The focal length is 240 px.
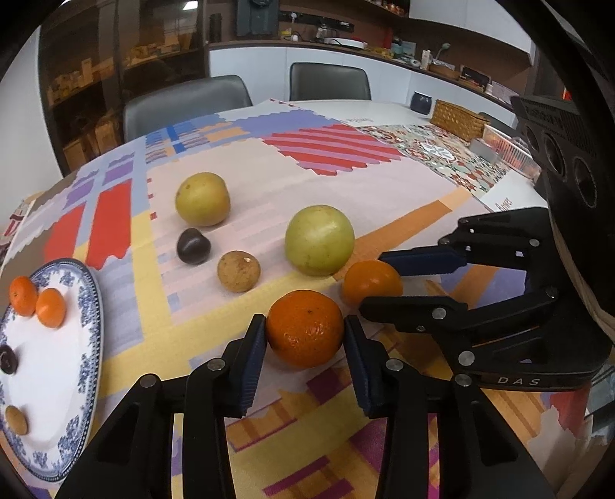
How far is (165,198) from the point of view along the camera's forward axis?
0.23 meters

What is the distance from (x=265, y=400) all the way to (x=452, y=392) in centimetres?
9.4

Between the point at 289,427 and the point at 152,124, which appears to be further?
the point at 152,124

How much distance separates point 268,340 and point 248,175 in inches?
8.36

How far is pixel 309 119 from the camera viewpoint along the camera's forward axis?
0.45 metres

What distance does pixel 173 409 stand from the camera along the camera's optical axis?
0.202 feet

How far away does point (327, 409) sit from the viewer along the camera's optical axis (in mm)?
110

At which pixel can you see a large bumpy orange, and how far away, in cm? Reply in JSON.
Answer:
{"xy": [305, 328], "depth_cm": 10.3}

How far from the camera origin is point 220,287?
15.8cm

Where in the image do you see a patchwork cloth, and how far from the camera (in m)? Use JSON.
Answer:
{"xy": [384, 184], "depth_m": 0.267}

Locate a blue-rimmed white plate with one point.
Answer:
[82,307]

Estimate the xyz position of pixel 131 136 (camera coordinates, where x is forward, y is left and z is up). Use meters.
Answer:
(0.417, 0.442, 0.319)

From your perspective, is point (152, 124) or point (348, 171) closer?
point (348, 171)

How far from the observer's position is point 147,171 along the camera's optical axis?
0.28 m

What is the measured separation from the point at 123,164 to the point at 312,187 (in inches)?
13.85

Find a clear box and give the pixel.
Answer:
(511, 150)

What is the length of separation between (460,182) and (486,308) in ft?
1.05

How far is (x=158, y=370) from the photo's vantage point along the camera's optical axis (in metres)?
0.11

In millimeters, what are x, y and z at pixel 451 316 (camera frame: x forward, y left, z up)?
(91, -67, -25)

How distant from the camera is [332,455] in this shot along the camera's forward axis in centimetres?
9.2

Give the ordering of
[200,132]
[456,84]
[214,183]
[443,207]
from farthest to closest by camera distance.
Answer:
[456,84]
[200,132]
[443,207]
[214,183]

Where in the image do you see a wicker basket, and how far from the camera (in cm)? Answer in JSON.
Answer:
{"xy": [459, 119], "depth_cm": 52.1}

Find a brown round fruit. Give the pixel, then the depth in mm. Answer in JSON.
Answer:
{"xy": [238, 271], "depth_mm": 142}
